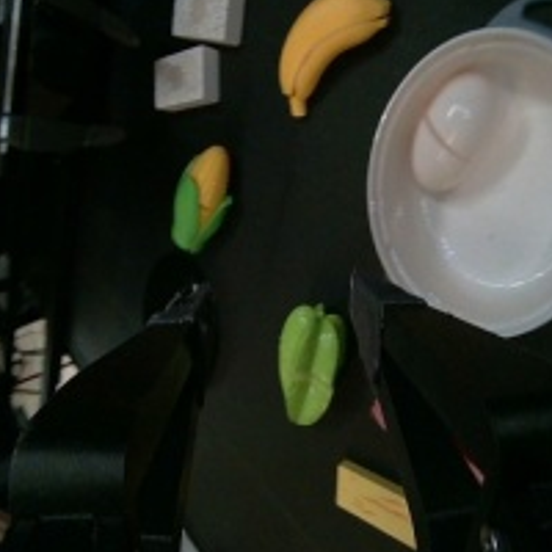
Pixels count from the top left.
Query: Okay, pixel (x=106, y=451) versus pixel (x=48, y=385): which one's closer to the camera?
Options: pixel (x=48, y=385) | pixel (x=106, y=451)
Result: pixel (x=106, y=451)
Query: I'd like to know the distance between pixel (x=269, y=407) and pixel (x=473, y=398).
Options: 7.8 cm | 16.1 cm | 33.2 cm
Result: 33.2 cm
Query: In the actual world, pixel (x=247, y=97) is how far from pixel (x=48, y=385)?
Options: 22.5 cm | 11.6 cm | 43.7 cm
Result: 43.7 cm
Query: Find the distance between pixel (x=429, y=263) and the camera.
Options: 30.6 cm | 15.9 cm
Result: 30.6 cm
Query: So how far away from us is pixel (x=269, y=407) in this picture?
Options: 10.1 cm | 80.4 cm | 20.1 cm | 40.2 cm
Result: 40.2 cm
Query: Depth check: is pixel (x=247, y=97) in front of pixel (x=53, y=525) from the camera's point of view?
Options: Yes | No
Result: No
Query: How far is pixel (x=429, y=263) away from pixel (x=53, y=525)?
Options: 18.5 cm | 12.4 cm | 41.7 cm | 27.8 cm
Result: 27.8 cm
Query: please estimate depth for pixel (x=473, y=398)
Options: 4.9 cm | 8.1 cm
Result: 8.1 cm
